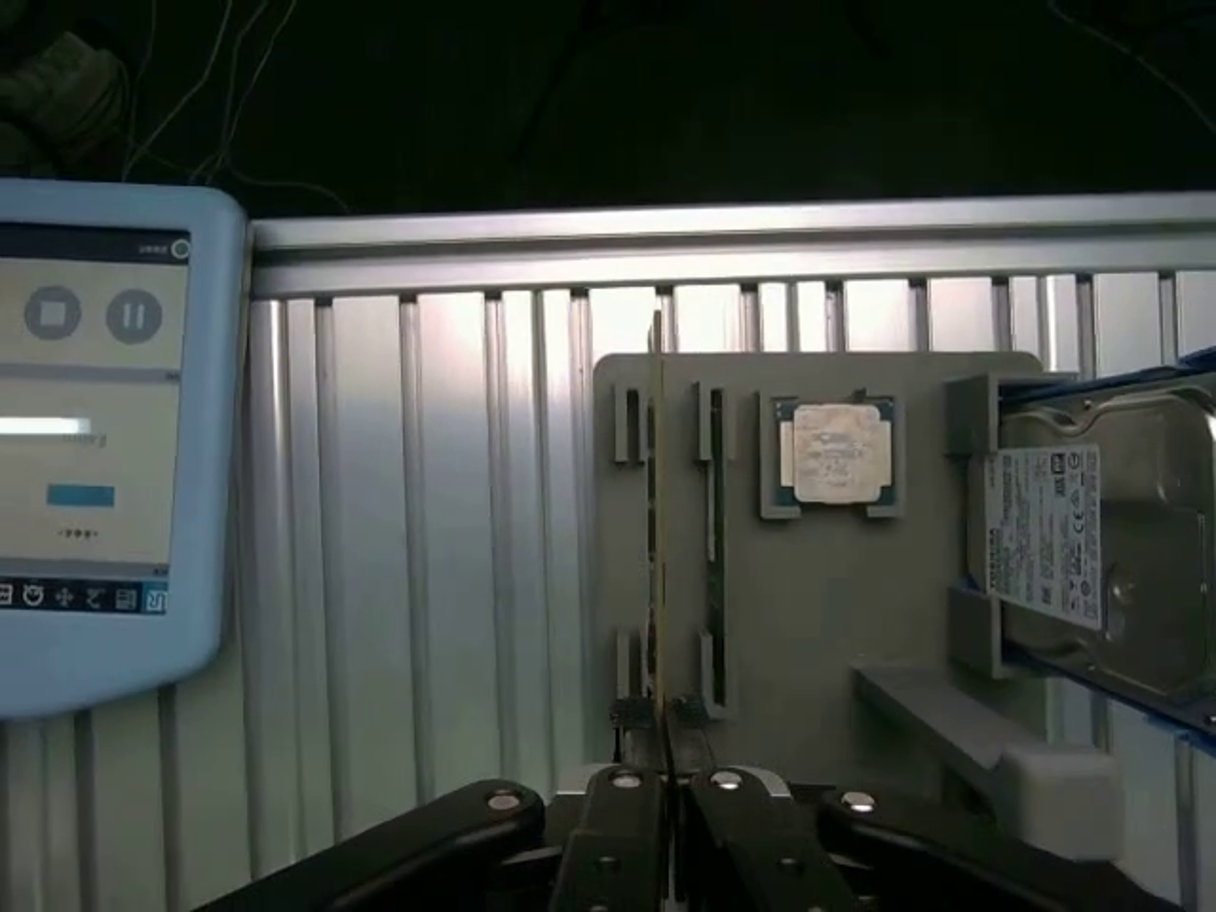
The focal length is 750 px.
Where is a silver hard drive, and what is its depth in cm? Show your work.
Position in the image: (1093, 534)
Edges: (1092, 384), (1092, 683)
Size in pixels = 683 - 384 = 299 px
Real size ≈ 10.2 cm
Depth = focal length · real size / size in pixels = 750 · 10.2 / 299 = 25.6 cm
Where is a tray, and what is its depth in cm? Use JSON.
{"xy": [854, 627], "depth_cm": 33.8}
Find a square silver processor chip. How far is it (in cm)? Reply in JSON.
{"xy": [838, 453], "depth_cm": 32.5}
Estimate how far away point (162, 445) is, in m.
0.312
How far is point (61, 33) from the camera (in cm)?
115.8
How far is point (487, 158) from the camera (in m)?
1.154
